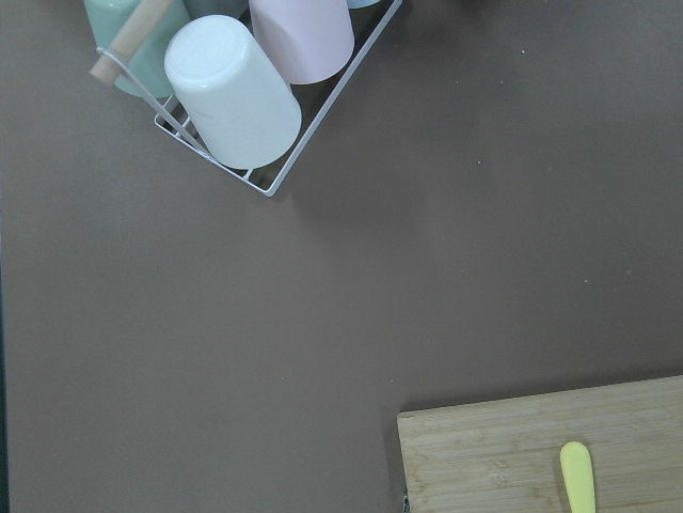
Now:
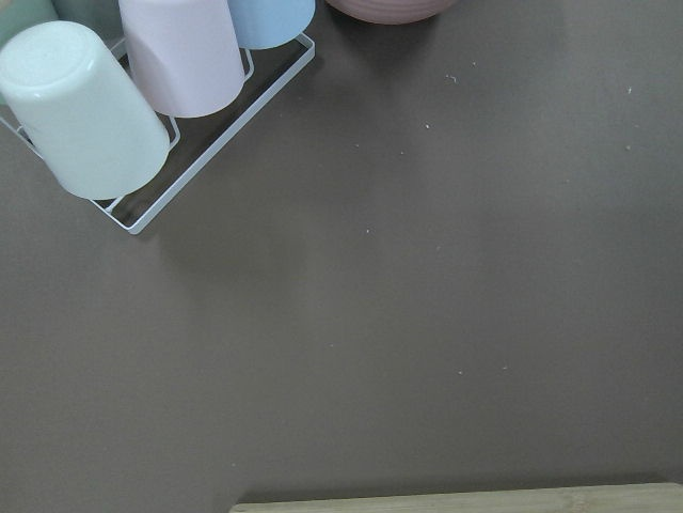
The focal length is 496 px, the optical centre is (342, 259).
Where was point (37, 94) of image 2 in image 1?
[208, 84]
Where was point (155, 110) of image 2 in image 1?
[287, 82]
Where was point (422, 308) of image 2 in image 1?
[540, 226]
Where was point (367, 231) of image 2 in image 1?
[478, 162]
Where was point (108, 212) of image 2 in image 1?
[245, 179]
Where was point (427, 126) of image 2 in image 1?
[523, 50]
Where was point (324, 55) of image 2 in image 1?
out of view
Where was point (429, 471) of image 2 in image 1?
[566, 371]
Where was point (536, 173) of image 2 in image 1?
[639, 79]
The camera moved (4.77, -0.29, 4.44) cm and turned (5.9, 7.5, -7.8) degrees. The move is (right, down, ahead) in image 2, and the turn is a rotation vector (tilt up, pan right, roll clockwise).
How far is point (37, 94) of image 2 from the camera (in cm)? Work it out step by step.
In image 1: (208, 84)
Lens distortion: small
Corrected for the turn = (208, 84) rotated by (-5.9, -7.5, 7.8) degrees = (164, 113)
Disparity in x = 164 - 37 = 127 px
Pixels from centre = 164 - 342 = -178 px
Depth = (focal length * move right - pixels from centre * move ahead) / disparity = (496 * 4.77 - (-178) * 4.44) / 127 = (2365.92 - (-790.32)) / 127 = 3156.24 / 127 = 24.9 cm
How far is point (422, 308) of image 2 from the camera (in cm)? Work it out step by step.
In image 1: (540, 226)
Lens distortion: small
Corrected for the turn = (540, 226) rotated by (-5.9, -7.5, 7.8) degrees = (467, 299)
Disparity in x = 467 - 422 = 45 px
Pixels from centre = 467 - 342 = 125 px
Depth = (focal length * move right - pixels from centre * move ahead) / disparity = (496 * 4.77 - 125 * 4.44) / 45 = (2365.92 - 555) / 45 = 1810.92 / 45 = 40.2 cm
